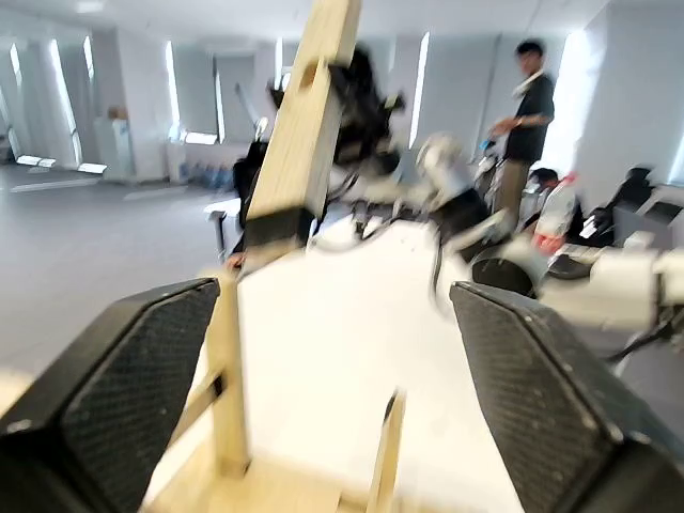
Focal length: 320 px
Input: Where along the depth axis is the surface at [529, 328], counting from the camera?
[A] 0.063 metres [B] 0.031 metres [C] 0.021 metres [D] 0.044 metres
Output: A
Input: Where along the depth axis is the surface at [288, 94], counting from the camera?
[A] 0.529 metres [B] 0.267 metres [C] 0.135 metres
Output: B
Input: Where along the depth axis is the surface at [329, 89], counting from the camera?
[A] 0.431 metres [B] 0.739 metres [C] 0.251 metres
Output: C
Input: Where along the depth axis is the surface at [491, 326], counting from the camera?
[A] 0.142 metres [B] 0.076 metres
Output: B
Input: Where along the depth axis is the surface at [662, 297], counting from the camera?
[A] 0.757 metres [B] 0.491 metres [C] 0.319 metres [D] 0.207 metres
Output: C
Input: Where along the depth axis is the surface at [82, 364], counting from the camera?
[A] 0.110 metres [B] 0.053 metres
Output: B
